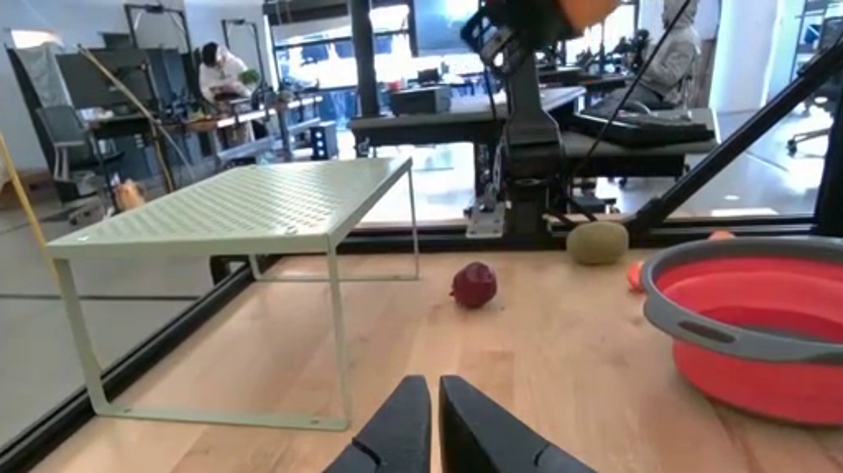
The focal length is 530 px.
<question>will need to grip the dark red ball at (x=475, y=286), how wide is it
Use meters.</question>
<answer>Roughly 0.046 m.</answer>
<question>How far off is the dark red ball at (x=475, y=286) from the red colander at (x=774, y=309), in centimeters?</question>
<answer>Roughly 25.9 cm.</answer>
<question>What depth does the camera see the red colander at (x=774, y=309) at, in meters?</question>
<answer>Roughly 0.442 m.</answer>
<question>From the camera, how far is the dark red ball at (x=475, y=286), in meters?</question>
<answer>Roughly 0.559 m.</answer>
